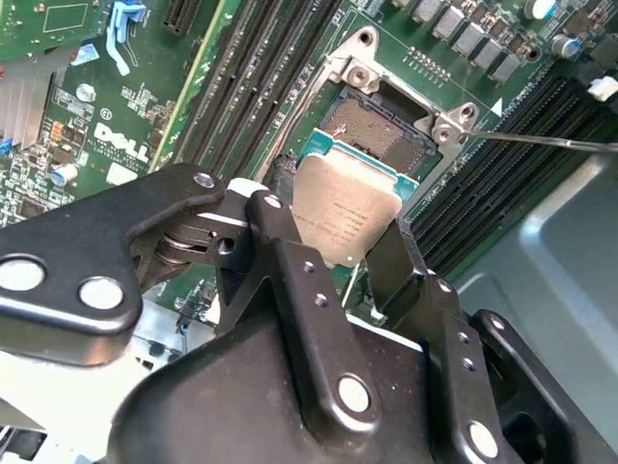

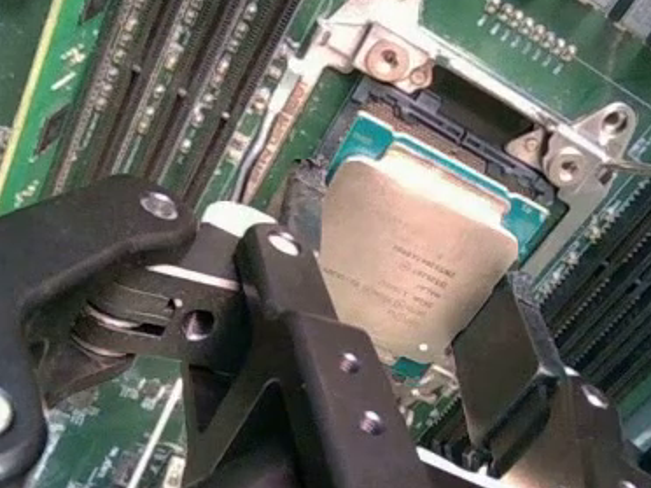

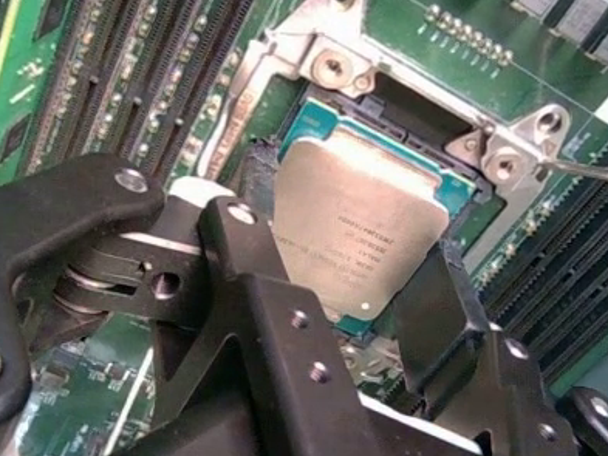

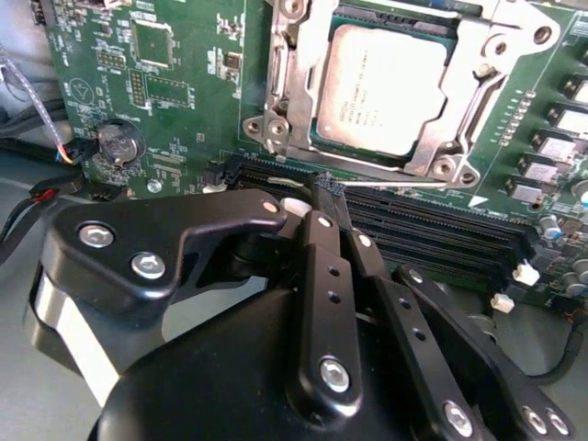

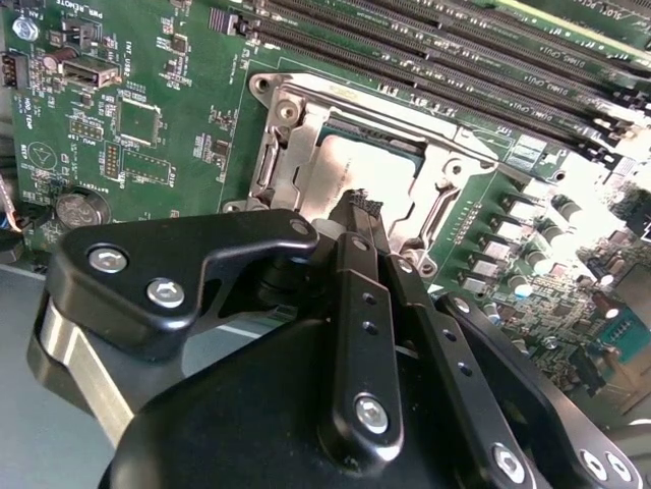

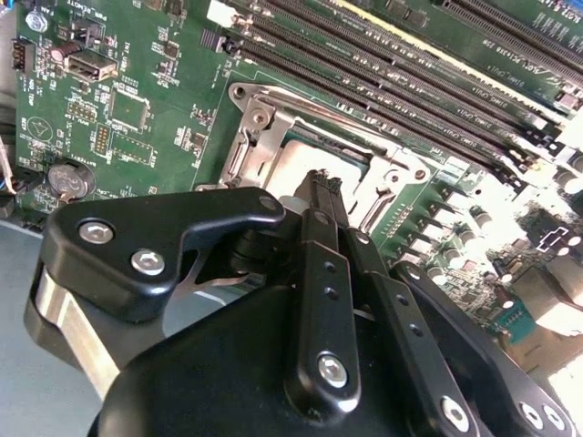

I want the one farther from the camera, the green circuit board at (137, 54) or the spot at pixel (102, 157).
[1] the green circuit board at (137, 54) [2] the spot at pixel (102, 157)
[2] the spot at pixel (102, 157)
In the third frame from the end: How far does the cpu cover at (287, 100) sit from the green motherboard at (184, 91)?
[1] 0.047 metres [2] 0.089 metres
[1] 0.047 metres
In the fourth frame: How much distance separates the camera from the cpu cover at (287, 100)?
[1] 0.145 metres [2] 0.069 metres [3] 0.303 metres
[1] 0.145 metres
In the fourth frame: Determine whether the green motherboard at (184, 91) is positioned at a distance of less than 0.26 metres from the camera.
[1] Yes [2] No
[1] Yes
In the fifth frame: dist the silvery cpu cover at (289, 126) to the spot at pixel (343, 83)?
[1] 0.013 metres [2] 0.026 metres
[2] 0.026 metres
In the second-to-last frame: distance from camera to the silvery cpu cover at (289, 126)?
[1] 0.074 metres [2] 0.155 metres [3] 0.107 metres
[2] 0.155 metres
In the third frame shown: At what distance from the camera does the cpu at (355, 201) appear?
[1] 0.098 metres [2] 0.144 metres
[2] 0.144 metres
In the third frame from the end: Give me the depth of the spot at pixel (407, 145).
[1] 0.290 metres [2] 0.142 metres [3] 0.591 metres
[2] 0.142 metres
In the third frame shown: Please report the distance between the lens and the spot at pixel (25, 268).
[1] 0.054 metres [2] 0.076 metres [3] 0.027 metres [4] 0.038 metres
[2] 0.076 metres
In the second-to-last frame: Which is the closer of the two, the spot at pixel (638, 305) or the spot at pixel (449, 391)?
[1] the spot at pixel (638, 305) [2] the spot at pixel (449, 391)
[2] the spot at pixel (449, 391)
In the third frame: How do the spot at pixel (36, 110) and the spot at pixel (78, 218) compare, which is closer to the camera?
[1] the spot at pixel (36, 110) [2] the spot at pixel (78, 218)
[2] the spot at pixel (78, 218)
